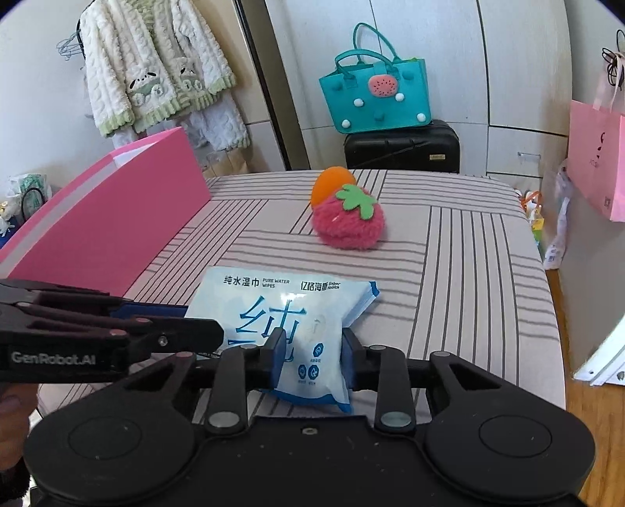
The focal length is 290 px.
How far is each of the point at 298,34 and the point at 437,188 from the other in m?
0.867

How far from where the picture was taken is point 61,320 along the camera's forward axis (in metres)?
0.082

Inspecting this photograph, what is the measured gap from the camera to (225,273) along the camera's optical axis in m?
0.184

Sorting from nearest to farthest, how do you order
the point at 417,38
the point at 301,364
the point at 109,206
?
the point at 301,364, the point at 109,206, the point at 417,38

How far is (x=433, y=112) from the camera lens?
815 millimetres

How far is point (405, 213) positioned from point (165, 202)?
0.259m

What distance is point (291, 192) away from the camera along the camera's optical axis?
32.9cm

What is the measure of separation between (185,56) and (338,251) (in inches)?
43.17

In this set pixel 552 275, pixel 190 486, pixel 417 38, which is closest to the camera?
pixel 190 486

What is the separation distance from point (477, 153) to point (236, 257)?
985 millimetres

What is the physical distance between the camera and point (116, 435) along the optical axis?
4.3cm

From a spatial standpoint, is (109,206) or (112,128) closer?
(109,206)

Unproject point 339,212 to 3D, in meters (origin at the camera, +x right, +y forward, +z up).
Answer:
(0.023, 0.221, 0.045)

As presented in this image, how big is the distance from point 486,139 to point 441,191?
0.813 metres

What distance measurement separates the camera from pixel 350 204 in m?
0.218

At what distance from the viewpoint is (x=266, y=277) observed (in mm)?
167

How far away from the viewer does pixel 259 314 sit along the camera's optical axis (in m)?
0.153

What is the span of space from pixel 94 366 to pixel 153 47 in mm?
1106

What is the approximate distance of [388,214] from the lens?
0.260 m

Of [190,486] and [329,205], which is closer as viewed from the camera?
[190,486]

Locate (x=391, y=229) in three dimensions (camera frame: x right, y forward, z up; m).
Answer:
(0.071, 0.244, 0.036)

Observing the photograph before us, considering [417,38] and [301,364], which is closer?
[301,364]

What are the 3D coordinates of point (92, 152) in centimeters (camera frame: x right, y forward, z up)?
(-110.9, 109.1, 61.0)
